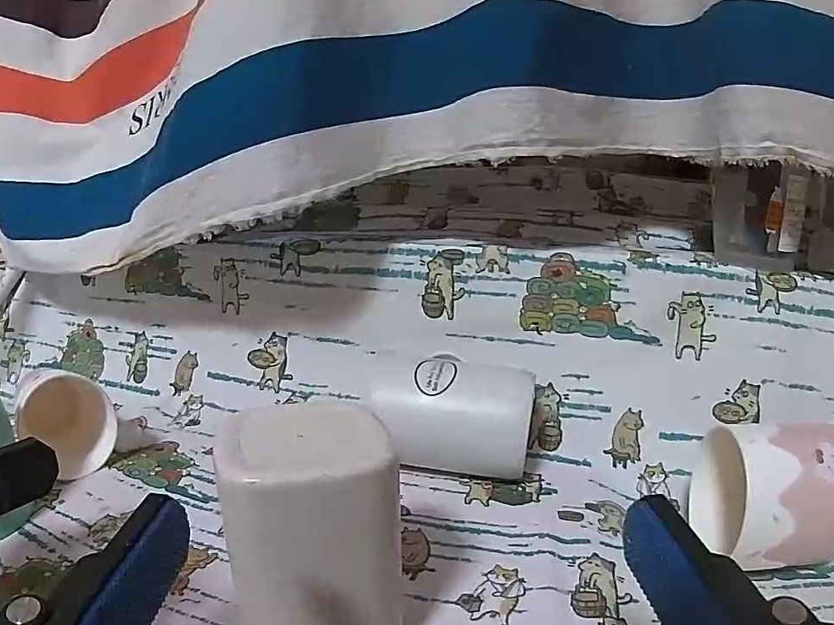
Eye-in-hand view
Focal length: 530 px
Suppose the white cup near (452, 415) and the paper cup near (776, 495) traded spots. Would the white cup near (452, 415) then be farther from the camera than the paper cup near (776, 495)?
Answer:
No.
If paper is unrolled rightward across the image from beyond both, which of the white cup near (452, 415) or the paper cup near (776, 495) vanishes under it second?
Answer:
The paper cup.
Which of the two gets the larger horizontal pixel coordinate, the paper cup near (776, 495) or the white cup near (452, 415)?
Answer:
The paper cup.
Of the white cup near (452, 415) and the paper cup near (776, 495), is the white cup near (452, 415) the one that isn't nearer the camera?
Answer:
Yes.
